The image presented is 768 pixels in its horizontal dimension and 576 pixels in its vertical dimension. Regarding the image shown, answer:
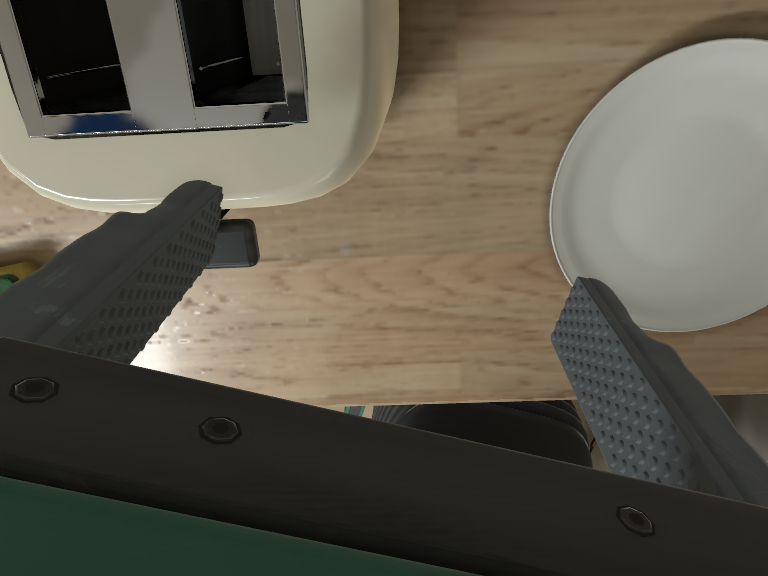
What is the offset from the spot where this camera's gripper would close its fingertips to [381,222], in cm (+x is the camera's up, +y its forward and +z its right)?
(4.0, 24.2, -0.5)

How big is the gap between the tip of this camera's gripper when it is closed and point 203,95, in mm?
101

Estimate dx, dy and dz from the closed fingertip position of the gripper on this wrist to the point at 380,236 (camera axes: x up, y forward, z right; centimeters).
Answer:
(3.1, 24.6, -0.6)

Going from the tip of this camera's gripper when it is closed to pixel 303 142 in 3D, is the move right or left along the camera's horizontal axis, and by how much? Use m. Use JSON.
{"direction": "left", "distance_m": 0.033}

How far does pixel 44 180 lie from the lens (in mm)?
225

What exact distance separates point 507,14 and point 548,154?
0.093m

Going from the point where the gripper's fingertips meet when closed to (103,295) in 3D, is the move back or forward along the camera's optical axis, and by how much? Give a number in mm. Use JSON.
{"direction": "back", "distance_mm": 79}

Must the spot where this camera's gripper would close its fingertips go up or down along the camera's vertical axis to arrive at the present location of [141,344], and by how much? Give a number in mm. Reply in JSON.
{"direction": "down", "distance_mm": 19}

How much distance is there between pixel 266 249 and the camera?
1.439 feet

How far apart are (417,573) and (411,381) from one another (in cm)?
43.1

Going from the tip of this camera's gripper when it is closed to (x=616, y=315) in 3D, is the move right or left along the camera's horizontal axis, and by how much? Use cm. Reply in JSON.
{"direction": "right", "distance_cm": 6.0}

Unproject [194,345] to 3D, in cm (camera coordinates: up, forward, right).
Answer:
(-4.6, 47.5, -15.2)

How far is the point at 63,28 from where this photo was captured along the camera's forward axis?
0.229m

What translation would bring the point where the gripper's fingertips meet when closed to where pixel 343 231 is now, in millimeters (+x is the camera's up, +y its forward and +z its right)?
(34, 245, -33)

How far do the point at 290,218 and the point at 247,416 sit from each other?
1.204ft

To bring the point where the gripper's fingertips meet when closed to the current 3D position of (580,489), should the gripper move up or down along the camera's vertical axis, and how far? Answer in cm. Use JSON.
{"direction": "down", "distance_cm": 3.2}

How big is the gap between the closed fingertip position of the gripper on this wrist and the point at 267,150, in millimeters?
71

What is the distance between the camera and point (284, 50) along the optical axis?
20.2cm

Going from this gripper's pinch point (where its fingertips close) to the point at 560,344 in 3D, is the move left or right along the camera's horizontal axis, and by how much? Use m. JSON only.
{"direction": "right", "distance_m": 0.052}

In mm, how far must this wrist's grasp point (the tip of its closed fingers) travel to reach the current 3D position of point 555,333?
56
